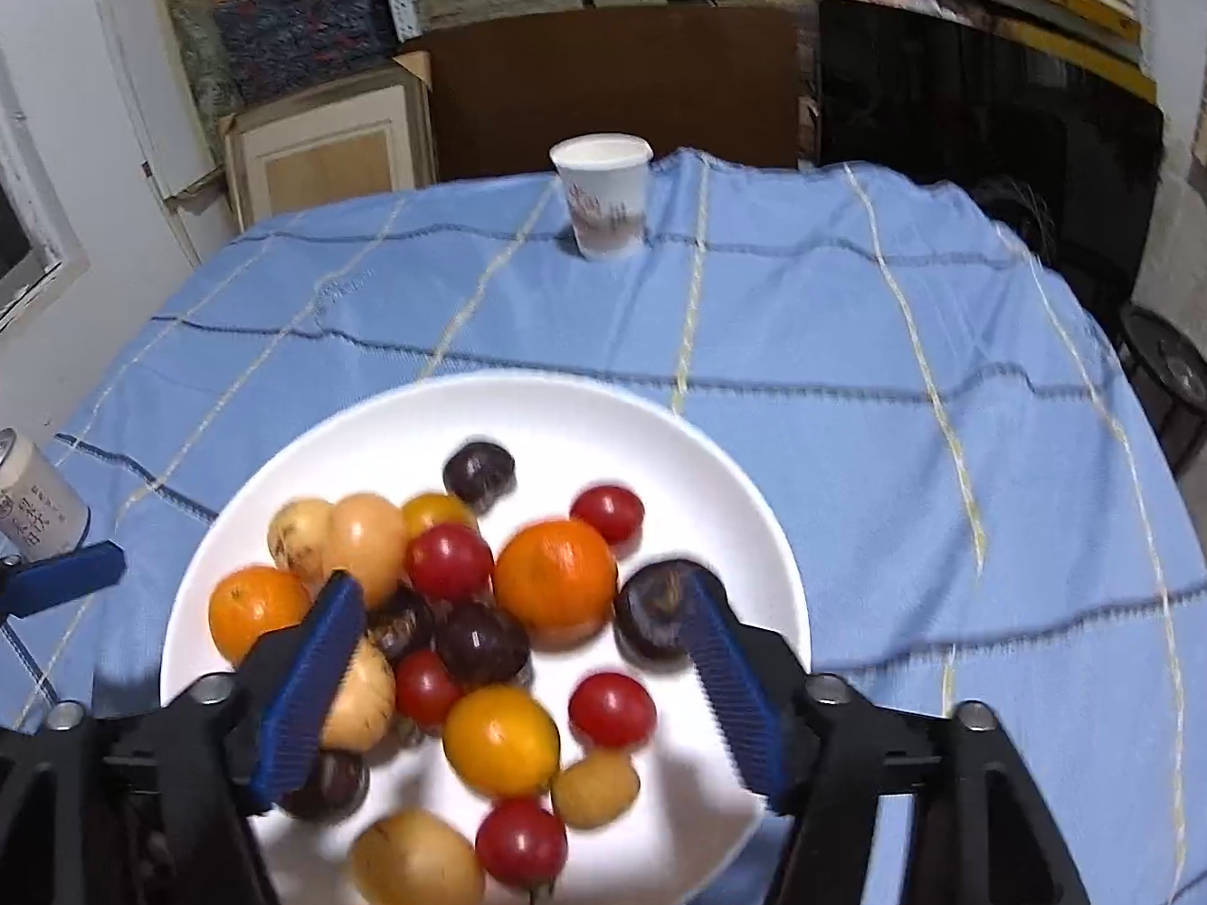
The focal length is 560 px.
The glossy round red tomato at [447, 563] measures 3.0 cm across.
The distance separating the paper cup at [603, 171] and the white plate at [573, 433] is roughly 20.5 cm.
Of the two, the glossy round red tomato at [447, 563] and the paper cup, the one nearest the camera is the glossy round red tomato.
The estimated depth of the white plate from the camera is 26.0 cm.
